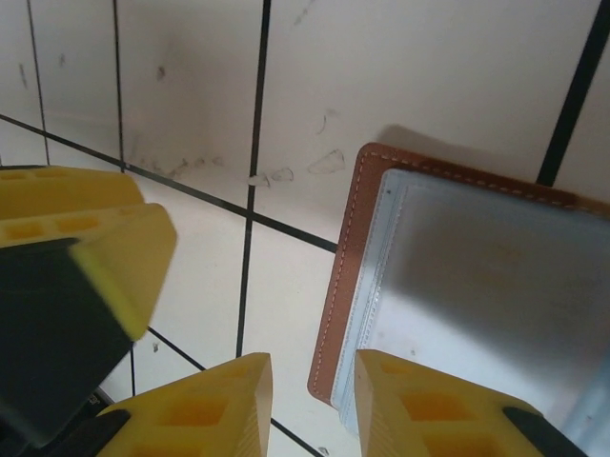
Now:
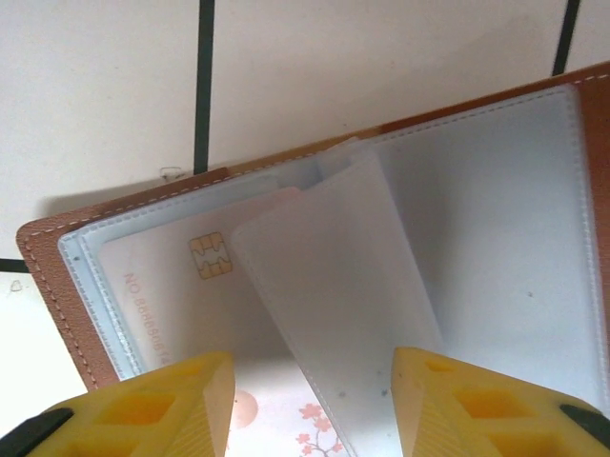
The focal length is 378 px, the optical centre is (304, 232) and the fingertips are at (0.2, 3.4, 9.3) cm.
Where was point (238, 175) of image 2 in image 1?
[581, 210]
